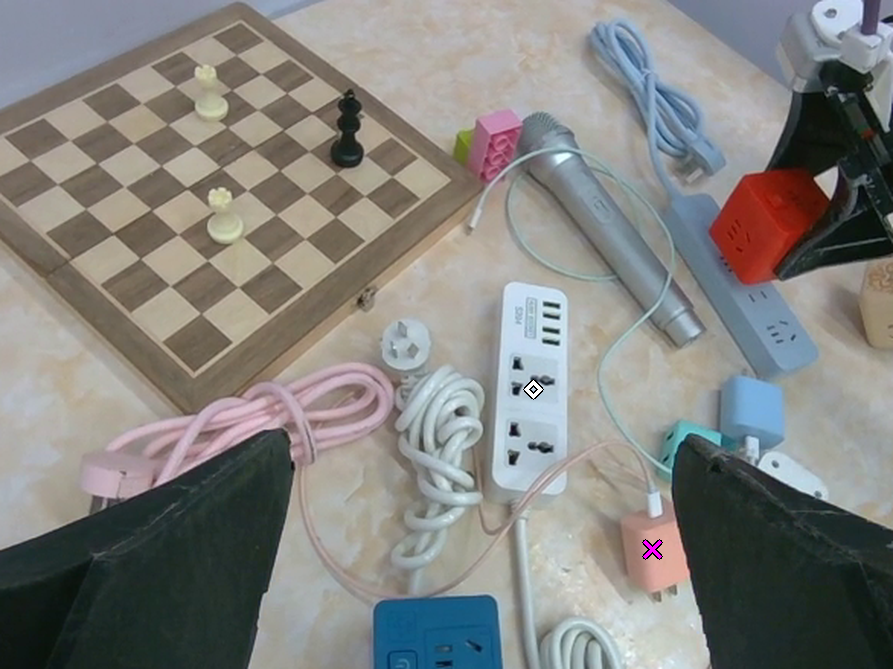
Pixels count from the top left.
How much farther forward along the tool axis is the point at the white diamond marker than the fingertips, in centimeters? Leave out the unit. 20
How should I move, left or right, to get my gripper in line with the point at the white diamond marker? right
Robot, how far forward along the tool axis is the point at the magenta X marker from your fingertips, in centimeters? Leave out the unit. 9
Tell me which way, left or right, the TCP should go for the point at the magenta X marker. right
